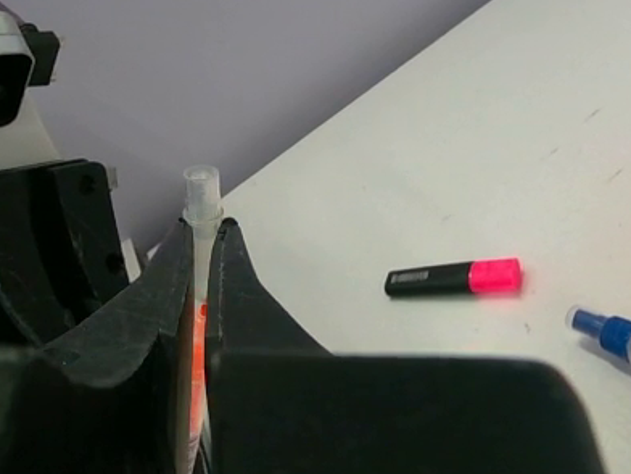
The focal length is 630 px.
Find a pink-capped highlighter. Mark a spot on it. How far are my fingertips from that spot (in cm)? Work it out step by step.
Where the fingertips would meet: pixel (206, 239), depth: about 14.9 cm
Pink-capped highlighter: pixel (483, 276), depth: about 46.1 cm
Forward = object depth - fingertip depth = 46.1 - 14.9 = 31.2 cm
Right of the fingertips: about 19.0 cm
Down from the fingertips: about 6.7 cm
Straight-line distance = sqrt(forward^2 + right^2 + down^2) = sqrt(31.2^2 + 19.0^2 + 6.7^2) = 37.1 cm
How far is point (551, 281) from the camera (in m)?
0.445
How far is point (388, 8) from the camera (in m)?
0.852
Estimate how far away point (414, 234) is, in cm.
56.3
